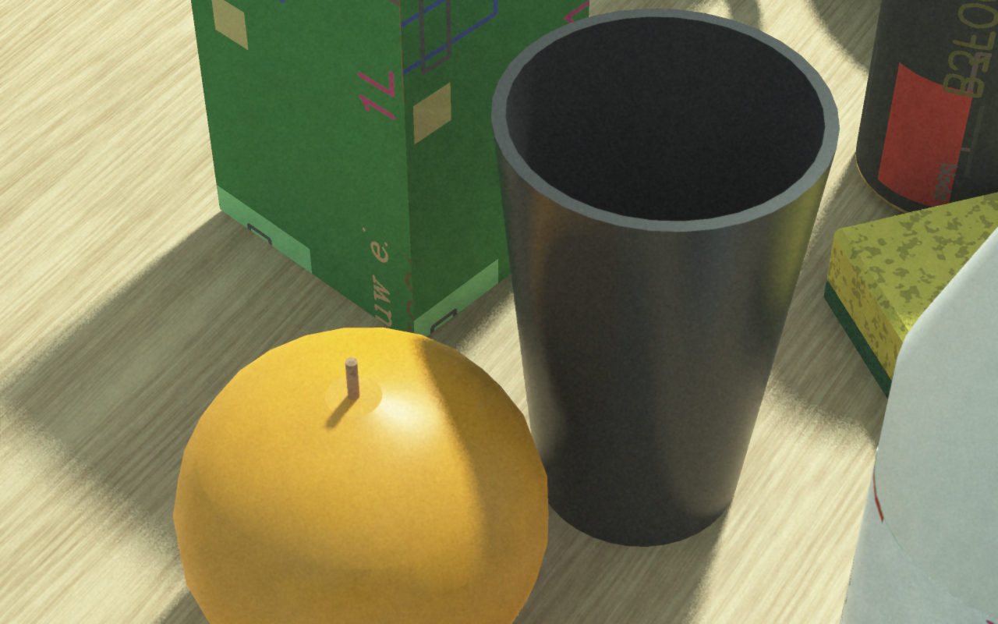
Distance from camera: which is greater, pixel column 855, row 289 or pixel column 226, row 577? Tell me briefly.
pixel column 855, row 289
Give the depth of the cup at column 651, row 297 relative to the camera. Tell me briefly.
It's about 39 cm away.
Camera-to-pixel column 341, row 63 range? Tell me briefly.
About 46 cm from the camera.
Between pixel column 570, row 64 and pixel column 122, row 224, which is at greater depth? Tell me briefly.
Pixel column 122, row 224, it's more distant.
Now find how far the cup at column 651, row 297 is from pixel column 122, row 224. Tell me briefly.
That's roughly 21 cm.
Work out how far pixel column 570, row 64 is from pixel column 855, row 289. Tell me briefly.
About 12 cm, straight-line.
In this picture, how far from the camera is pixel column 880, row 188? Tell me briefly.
Roughly 54 cm from the viewpoint.
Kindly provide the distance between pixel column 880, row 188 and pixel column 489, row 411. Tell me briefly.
Close to 18 cm.
